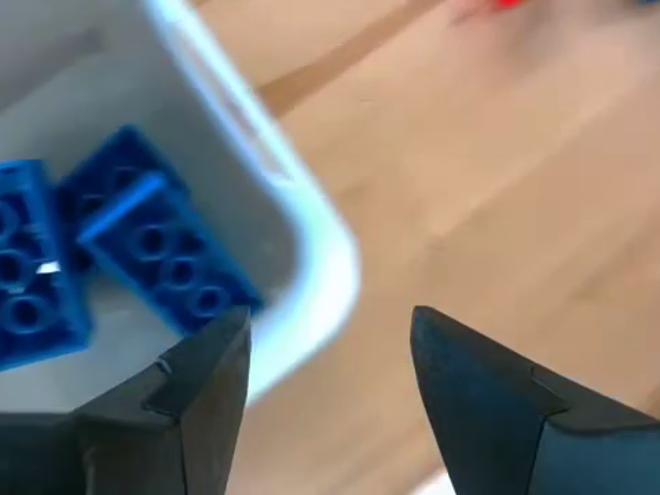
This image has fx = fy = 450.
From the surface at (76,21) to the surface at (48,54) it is 0.018 m.
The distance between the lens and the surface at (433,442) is 0.216 m.
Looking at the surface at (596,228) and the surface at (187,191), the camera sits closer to the surface at (187,191).
